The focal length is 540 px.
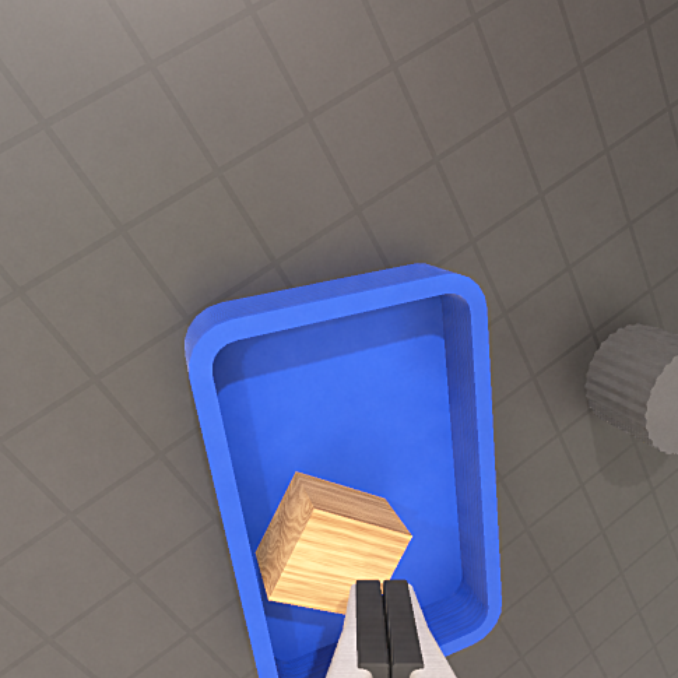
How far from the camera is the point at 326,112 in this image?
0.559 ft

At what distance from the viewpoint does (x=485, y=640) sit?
10.25 inches

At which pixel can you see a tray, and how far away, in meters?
(358, 431), 0.203 meters

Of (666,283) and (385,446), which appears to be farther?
(666,283)

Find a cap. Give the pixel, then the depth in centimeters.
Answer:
(660,386), 20.6 centimeters

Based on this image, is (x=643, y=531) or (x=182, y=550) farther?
(x=643, y=531)

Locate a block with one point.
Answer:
(327, 544)

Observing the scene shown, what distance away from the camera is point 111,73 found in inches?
5.88

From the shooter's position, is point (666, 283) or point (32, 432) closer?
point (32, 432)

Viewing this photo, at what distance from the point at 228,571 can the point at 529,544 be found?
5.43 inches

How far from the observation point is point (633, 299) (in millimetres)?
233

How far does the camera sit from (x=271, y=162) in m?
0.17

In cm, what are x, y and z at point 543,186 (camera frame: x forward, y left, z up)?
(20.3, -7.8, 5.8)

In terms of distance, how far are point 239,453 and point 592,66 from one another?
19.0cm

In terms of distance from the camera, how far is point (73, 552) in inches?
7.24

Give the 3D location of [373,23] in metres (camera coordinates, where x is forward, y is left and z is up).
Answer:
(0.167, -0.011, 0.099)

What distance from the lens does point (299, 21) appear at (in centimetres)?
16.1

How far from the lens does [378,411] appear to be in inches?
8.00

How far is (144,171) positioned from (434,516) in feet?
0.56

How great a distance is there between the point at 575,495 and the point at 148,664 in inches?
7.59
